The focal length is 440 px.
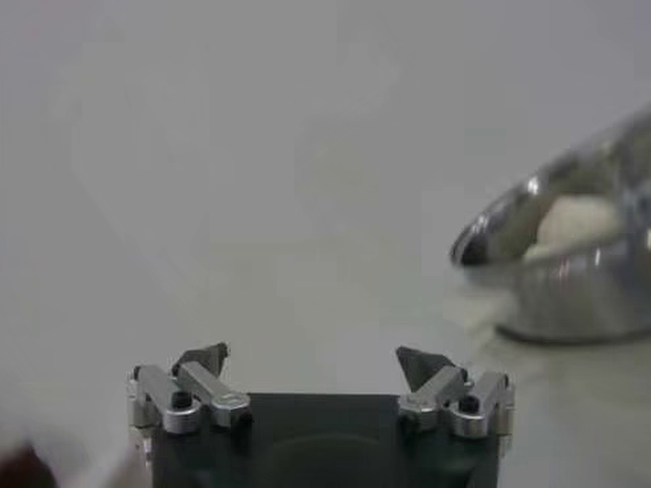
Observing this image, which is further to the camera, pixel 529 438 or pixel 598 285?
pixel 529 438

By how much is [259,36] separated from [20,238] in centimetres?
47.3

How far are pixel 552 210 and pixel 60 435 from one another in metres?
0.761

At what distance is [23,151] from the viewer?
63.0 cm

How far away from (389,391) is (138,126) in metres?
0.549

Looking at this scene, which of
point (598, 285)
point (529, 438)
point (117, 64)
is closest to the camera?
point (598, 285)

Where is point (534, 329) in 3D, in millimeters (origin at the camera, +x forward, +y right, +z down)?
(341, 158, 65)

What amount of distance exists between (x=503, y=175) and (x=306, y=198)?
0.285 metres

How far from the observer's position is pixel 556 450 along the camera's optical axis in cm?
40.9

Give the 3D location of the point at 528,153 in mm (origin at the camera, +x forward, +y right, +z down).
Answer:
(643, 289, -130)

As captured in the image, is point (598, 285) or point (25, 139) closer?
point (598, 285)

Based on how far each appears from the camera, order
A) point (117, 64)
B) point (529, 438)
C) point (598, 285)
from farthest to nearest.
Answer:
1. point (117, 64)
2. point (529, 438)
3. point (598, 285)

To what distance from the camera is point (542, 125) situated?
0.640 m

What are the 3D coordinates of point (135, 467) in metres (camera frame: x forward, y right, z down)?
(0.666, -0.301, 0.353)

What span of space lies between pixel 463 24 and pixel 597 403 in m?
0.513

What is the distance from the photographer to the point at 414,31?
2.055 feet

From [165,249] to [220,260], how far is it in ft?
0.283

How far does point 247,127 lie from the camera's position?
0.634 metres

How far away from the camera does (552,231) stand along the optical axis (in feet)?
1.474

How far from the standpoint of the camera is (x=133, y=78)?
0.626 m

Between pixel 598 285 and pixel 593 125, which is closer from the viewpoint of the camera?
pixel 598 285

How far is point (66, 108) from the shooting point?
0.627 metres

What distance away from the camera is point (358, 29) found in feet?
2.052
